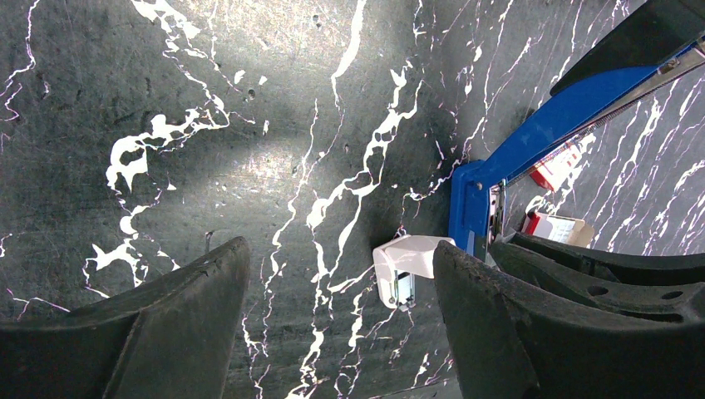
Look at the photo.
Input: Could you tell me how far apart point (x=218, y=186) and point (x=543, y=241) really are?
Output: 21.1cm
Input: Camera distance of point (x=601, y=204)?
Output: 38.5cm
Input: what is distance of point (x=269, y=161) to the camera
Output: 19.8cm
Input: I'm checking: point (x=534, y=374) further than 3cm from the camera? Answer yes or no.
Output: yes
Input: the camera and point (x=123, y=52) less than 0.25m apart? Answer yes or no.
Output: yes
